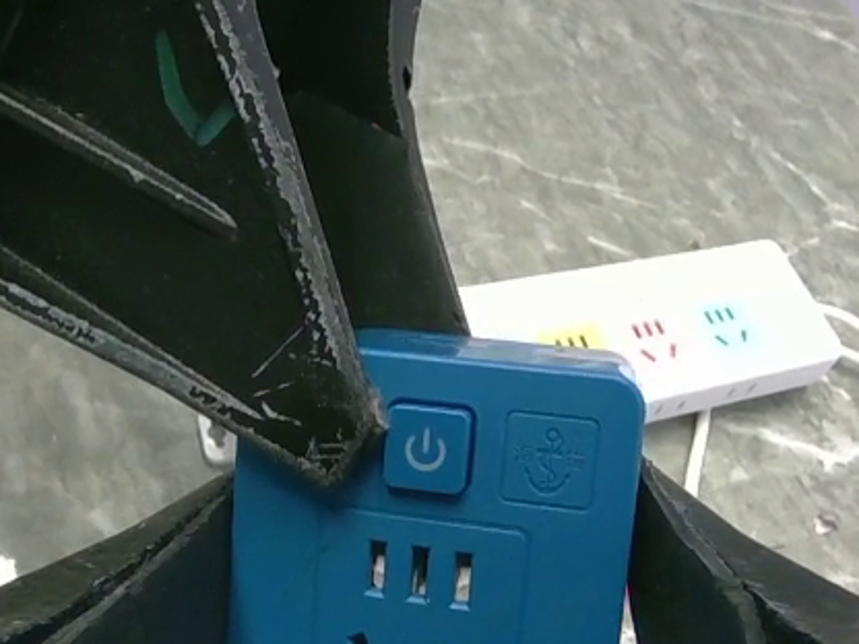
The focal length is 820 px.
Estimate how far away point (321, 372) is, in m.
0.110
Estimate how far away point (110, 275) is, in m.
0.114
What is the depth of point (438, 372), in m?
0.115
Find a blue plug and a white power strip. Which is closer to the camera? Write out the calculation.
Blue plug: at (428, 603), depth ≈ 11.8 cm
White power strip: at (717, 325), depth ≈ 40.2 cm
Compare the depths: 11.8 < 40.2
Closer to the camera: blue plug
